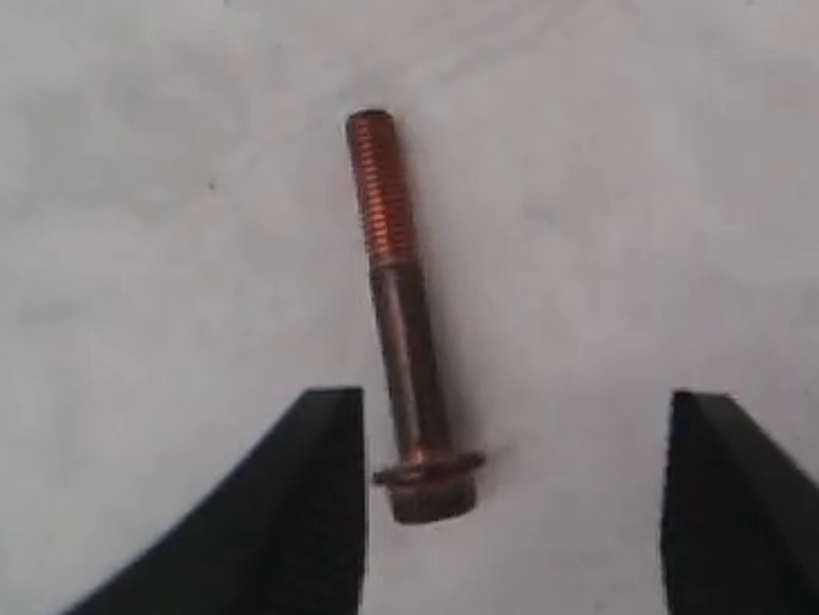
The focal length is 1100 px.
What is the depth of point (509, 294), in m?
0.198
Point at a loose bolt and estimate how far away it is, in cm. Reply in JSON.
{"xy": [403, 314], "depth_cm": 18.9}
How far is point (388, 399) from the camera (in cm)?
19.7
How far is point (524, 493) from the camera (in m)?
0.196
